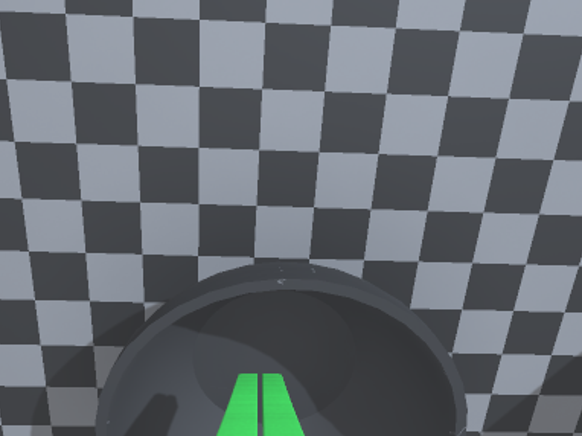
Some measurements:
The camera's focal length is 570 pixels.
Query: From where this photo was taken, how far away is the point at <41, 252>, in inches? Roughly is fine.
Result: 7 inches.
Query: Distance of the bowl at pixel <331, 372> from the lens, in inches? Roughly is fine.
Result: 8 inches.
Query: Compute the depth of the point at <142, 294> in camera coordinates. (Unit: inches) Roughly is fine.
Result: 7 inches.
